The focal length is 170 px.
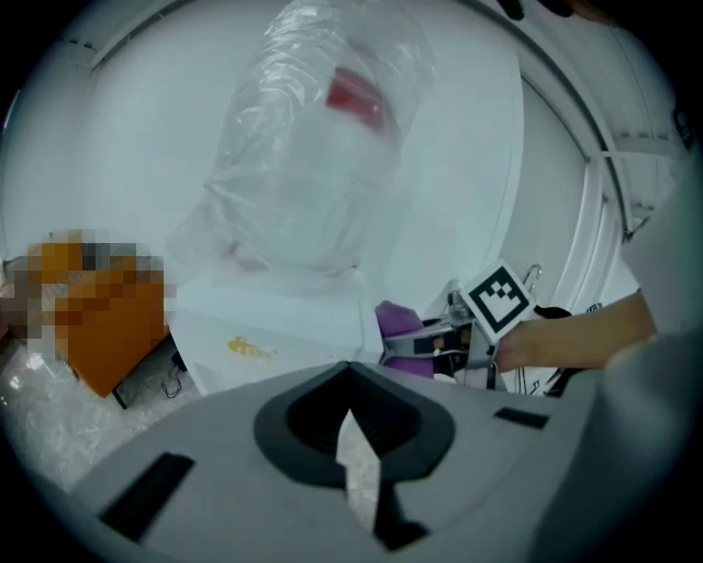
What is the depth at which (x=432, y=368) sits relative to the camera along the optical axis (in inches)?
7.32

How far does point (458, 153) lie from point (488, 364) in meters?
0.797

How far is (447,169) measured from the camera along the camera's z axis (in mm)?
548

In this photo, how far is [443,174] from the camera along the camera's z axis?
0.554 metres

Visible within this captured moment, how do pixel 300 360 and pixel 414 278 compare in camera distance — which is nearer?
pixel 300 360

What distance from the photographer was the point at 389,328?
215 mm

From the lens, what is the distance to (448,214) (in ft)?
2.028

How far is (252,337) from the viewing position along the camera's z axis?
15.9 centimetres

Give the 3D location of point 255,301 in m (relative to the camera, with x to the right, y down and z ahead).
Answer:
(-0.117, 0.025, 0.185)

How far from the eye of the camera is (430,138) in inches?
19.64

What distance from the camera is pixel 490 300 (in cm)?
13.8

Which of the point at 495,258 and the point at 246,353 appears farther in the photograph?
the point at 495,258

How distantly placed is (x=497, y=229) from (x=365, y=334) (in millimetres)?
901

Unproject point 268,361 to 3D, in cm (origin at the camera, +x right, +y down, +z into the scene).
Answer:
(-9.6, 9.2, 17.0)

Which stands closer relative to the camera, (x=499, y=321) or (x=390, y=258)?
(x=499, y=321)

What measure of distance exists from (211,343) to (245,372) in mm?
56
